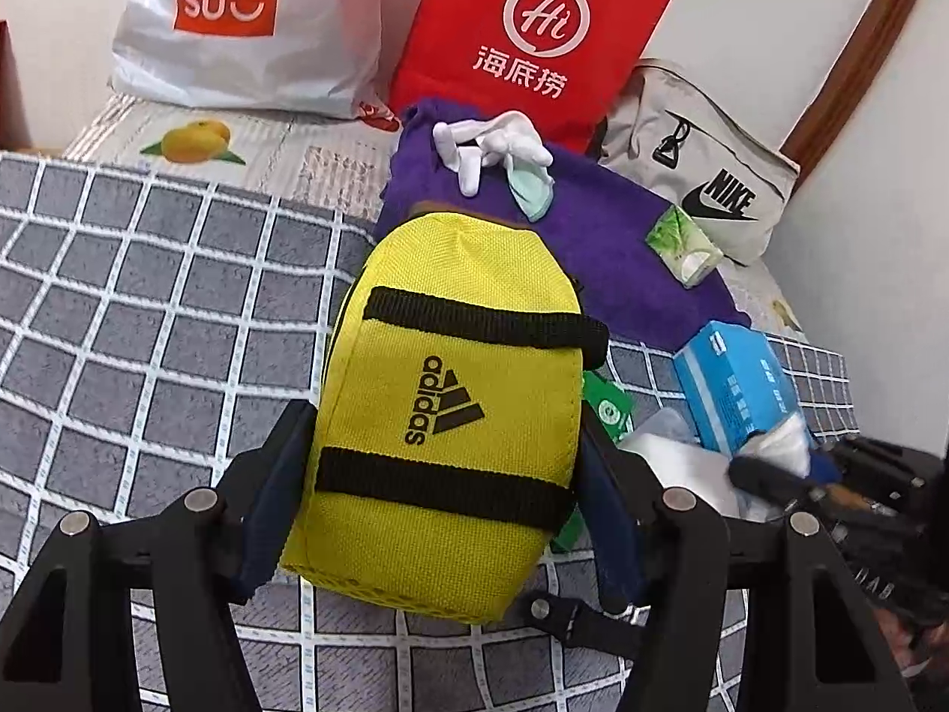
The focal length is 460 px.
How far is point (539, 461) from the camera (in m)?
0.10
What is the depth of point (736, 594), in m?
0.22
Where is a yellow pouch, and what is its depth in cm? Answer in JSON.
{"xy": [436, 495], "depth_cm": 9.6}
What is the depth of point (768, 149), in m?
0.49
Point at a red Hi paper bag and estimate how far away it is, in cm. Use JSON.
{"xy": [540, 7], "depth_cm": 36.6}
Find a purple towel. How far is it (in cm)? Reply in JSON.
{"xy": [598, 220], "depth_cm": 45.3}
